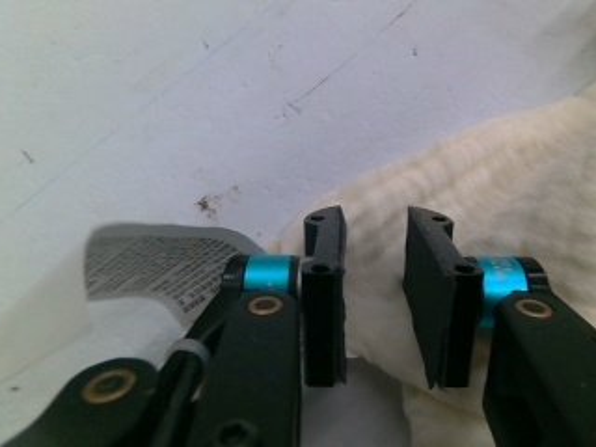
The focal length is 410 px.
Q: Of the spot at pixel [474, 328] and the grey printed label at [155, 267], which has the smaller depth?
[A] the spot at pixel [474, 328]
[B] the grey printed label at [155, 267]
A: [A]
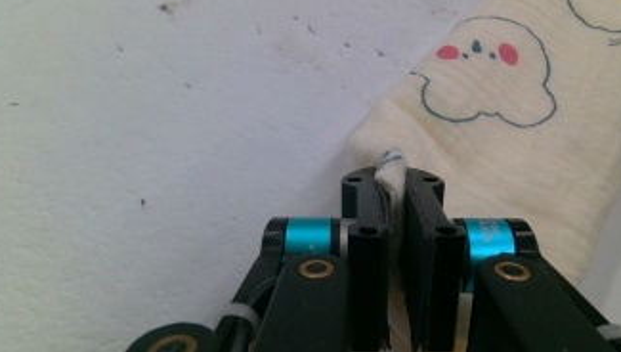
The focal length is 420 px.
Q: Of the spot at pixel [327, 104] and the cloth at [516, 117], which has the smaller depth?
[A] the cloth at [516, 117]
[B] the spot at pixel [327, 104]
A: [A]
